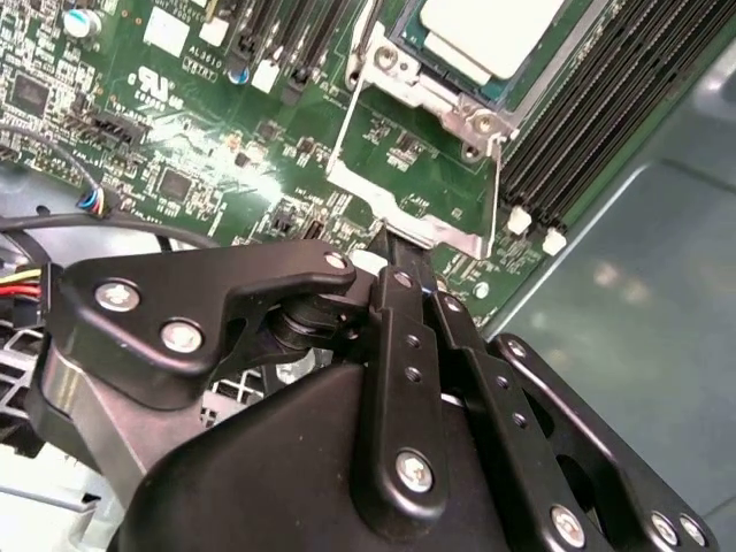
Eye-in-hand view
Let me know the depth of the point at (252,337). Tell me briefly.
Somewhere near 104 mm.
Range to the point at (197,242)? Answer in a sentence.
That's 192 mm.
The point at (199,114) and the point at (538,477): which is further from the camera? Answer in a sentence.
The point at (199,114) is farther.
